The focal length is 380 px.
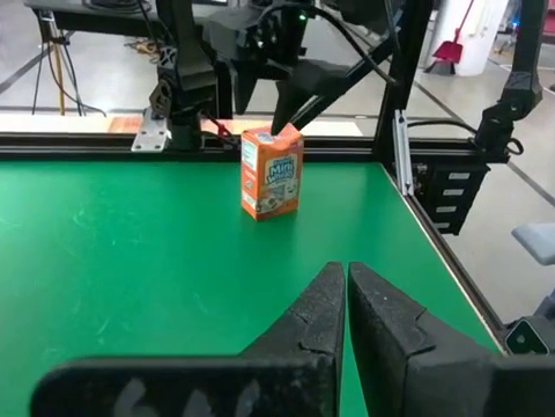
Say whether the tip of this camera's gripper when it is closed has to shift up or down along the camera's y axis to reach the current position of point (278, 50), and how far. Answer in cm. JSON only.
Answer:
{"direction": "up", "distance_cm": 18.8}

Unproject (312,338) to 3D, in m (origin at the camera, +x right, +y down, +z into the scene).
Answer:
(0.006, 0.022, 0.062)

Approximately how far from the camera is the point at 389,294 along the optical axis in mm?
80

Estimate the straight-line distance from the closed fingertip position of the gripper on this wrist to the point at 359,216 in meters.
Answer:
0.468

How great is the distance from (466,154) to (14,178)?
78.0cm

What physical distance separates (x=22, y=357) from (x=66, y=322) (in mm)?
44

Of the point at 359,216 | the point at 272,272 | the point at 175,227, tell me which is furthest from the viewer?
the point at 359,216

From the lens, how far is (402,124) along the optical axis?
0.643m

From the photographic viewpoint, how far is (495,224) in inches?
76.30

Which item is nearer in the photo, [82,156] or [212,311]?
[212,311]

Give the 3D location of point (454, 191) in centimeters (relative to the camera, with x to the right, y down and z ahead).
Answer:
(37.2, -3.5, 75.4)

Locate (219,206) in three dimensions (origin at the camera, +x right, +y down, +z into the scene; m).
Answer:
(-0.084, -0.002, 0.563)

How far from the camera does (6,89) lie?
2.936 meters

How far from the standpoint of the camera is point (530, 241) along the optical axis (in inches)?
20.33

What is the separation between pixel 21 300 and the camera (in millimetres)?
411

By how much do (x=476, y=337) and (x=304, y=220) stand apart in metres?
0.268

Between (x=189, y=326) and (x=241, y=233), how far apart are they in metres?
0.156

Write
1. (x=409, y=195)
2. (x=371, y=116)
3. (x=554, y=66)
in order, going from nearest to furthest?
(x=409, y=195)
(x=371, y=116)
(x=554, y=66)

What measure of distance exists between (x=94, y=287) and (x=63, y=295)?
3.0cm

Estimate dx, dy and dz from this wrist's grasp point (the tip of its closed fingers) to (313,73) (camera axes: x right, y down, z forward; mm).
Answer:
(18, -158, 275)

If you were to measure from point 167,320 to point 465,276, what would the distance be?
1.196 feet

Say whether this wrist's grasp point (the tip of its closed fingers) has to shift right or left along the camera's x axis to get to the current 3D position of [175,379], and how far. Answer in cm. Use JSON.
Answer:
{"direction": "left", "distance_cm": 3.0}

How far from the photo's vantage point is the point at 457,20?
384.6 centimetres

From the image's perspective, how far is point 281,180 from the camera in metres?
0.523

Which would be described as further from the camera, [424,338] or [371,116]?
[371,116]

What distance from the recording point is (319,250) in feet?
1.631
